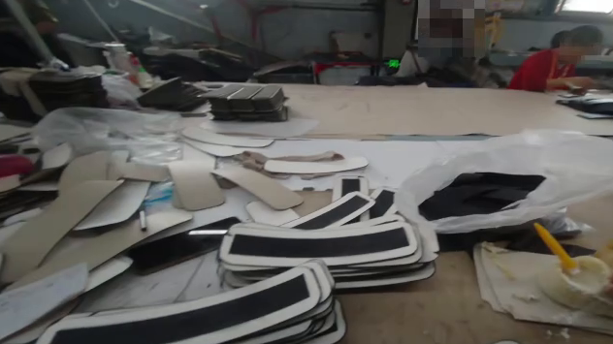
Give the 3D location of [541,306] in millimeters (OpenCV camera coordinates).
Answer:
(302, 234, 324)

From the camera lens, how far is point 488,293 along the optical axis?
35.8 cm

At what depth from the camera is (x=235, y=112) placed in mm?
1138

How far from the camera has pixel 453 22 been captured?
146.96 inches

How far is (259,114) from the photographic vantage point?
114.1 cm

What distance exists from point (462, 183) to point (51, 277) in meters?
0.664

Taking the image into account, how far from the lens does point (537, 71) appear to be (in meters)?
1.659

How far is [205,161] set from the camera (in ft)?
2.760

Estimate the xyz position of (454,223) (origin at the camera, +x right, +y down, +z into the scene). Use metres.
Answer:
(0.191, 0.088, 0.357)

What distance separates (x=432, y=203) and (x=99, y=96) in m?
1.202

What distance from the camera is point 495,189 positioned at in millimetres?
545

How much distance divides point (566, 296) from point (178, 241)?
0.579 m

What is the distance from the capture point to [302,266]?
0.364 m

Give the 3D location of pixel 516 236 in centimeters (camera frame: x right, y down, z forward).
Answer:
(36.1, 14.7, 45.3)

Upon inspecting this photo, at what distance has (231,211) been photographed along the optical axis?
61.1 centimetres

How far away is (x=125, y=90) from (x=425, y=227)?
4.252ft

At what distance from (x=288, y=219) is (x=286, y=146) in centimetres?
39.3
